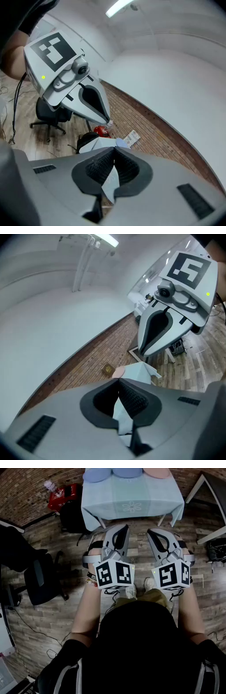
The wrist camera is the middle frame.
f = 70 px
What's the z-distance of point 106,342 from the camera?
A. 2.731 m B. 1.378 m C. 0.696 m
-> B
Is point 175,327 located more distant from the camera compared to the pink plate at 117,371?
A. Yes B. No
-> B
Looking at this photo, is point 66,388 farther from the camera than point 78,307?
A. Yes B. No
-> B
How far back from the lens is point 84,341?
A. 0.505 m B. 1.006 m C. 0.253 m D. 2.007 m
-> B
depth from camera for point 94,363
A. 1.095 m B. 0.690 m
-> A
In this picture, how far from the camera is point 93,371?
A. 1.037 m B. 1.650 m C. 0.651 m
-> A
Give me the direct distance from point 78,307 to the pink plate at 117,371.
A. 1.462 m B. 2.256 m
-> A
